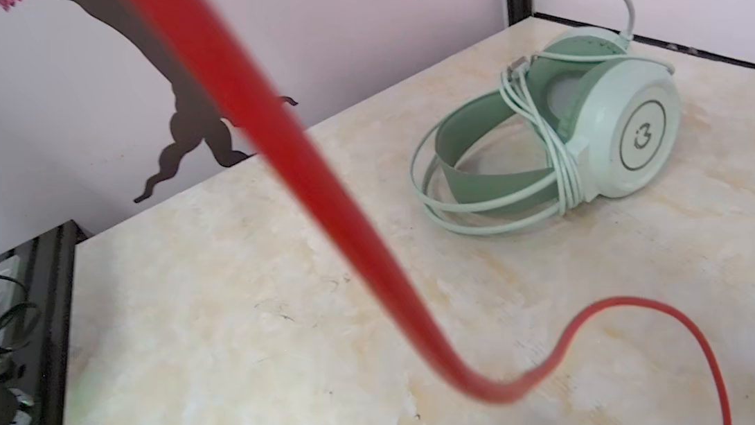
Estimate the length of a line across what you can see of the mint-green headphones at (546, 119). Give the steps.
True size ≈ 14.2 cm
Edge pixels: (500, 80), (631, 192)
Apparent size = √((631 − 500)² + (192 − 80)²) = 172 px
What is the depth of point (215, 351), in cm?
38.0
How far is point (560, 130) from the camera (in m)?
0.37
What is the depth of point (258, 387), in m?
0.34
